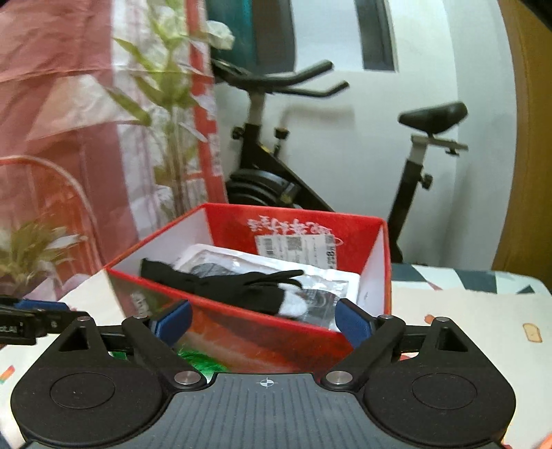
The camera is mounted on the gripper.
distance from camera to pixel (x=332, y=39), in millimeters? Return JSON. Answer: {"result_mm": 912}
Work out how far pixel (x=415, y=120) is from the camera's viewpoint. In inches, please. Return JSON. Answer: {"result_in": 24.3}
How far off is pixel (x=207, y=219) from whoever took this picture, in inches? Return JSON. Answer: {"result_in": 17.6}
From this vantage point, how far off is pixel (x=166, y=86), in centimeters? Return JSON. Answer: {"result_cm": 56.3}
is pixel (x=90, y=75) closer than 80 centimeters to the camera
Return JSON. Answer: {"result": true}
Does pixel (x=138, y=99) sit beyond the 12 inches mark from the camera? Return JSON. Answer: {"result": true}
